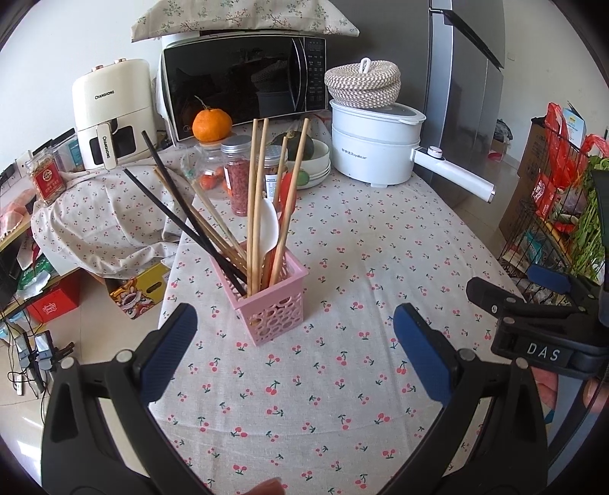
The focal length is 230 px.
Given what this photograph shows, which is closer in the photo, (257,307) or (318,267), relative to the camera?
(257,307)

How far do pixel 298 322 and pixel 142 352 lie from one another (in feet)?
0.75

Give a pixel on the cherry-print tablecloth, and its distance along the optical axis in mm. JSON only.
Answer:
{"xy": [342, 380], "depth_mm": 223}

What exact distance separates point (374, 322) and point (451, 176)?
1.172 ft

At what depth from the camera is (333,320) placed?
28.5 cm

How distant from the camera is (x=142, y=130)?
0.47 meters

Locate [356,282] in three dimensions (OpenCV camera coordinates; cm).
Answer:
(9.0, 6.2, 32.9)

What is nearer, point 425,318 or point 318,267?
point 425,318

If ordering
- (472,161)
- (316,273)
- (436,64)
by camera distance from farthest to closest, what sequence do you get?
(472,161) → (436,64) → (316,273)

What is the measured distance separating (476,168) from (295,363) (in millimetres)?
1249

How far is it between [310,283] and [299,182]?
20.0 cm

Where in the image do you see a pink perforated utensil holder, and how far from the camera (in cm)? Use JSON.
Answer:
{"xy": [271, 300], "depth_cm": 21.5}

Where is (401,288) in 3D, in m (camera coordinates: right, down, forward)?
(0.158, 0.072, 0.314)

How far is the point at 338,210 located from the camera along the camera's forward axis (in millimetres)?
457

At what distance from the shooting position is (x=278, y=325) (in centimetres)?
25.6

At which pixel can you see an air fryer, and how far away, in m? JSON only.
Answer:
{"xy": [113, 110], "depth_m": 0.374}

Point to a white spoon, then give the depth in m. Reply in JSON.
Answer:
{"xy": [266, 225], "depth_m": 0.228}

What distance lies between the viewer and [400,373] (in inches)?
8.67

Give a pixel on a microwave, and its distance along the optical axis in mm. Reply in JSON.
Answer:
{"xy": [243, 79], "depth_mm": 477}

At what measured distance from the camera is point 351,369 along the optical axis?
0.762 ft

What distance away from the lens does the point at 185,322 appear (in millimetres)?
91

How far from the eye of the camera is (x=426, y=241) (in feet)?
1.26
